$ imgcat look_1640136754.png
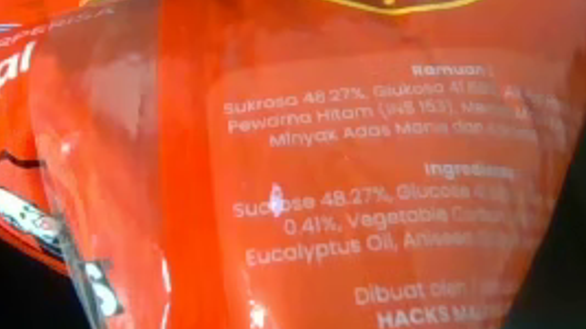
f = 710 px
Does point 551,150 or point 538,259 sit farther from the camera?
Point 538,259
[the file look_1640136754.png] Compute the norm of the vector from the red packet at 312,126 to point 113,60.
1 inch
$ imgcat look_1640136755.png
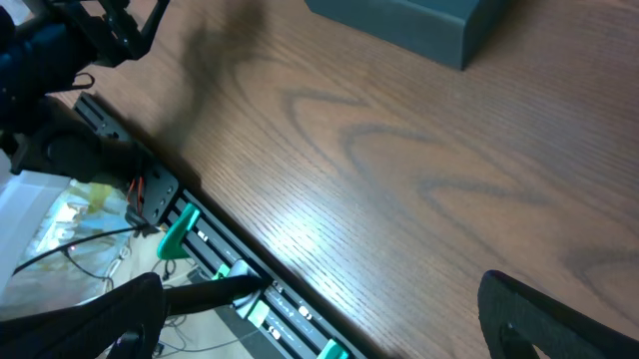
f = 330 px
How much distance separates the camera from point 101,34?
12 inches
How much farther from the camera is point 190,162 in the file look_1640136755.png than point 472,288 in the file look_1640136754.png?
15 inches
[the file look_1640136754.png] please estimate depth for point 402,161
3 inches
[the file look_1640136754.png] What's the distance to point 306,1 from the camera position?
3 inches
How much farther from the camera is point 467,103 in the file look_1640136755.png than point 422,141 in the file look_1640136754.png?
10 inches
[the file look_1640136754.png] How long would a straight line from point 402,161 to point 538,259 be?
6 inches
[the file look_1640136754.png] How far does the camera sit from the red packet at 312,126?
3 inches
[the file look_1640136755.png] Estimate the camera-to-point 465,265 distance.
12 inches
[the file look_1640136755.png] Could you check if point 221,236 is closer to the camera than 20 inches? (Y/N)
Y
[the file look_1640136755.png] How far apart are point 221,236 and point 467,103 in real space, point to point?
12 inches
